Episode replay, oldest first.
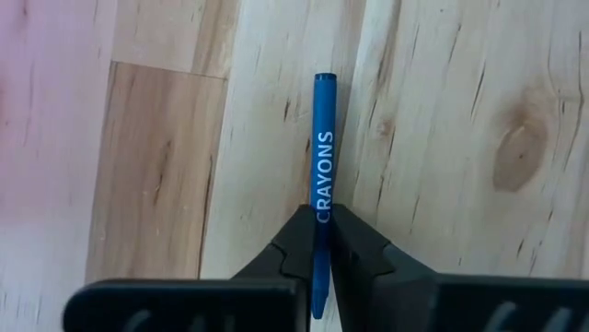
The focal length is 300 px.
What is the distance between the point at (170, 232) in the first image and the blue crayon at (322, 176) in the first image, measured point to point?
2.2 inches.
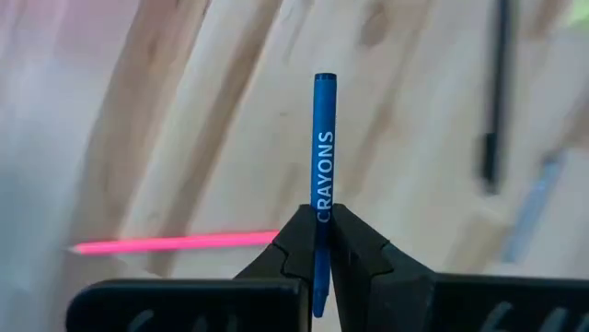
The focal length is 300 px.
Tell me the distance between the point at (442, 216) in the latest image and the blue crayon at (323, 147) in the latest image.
6.5 inches.
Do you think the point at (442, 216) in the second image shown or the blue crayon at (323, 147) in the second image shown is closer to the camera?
The blue crayon at (323, 147) in the second image shown.
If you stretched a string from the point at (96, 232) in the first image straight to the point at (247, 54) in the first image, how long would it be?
3.1 inches.
